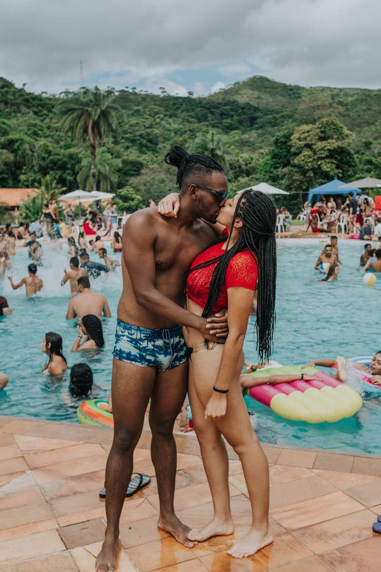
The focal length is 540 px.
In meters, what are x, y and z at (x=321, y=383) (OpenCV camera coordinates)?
(1.47, 1.09, 6.10)

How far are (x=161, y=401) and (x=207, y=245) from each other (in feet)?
2.67

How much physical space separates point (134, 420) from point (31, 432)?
75.8 inches

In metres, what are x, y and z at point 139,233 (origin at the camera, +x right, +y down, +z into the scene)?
(-0.23, -0.24, 2.46)

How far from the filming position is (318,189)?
27998mm

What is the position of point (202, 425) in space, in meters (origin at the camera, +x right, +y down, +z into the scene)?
(0.06, 0.69, 2.68)

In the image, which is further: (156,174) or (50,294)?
(156,174)

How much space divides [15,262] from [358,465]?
53.8ft

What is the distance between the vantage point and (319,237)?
22.3 metres

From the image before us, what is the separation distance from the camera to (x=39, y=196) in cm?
3077

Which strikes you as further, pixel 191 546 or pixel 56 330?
pixel 56 330

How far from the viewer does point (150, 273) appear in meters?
2.48

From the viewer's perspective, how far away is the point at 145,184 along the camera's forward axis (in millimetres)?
39928

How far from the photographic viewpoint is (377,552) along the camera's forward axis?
262 centimetres

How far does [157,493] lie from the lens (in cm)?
327

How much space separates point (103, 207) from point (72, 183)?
7862 mm

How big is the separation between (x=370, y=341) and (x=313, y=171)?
28.6m

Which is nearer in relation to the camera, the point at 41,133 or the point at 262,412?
the point at 262,412

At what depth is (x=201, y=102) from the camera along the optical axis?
67293 millimetres

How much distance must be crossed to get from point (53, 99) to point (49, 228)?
36.9 metres

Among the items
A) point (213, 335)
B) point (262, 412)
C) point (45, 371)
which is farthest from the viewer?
point (45, 371)

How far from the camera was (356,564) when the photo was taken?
254cm

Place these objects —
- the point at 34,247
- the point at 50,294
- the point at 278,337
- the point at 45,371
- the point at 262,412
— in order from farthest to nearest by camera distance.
the point at 34,247
the point at 50,294
the point at 278,337
the point at 45,371
the point at 262,412
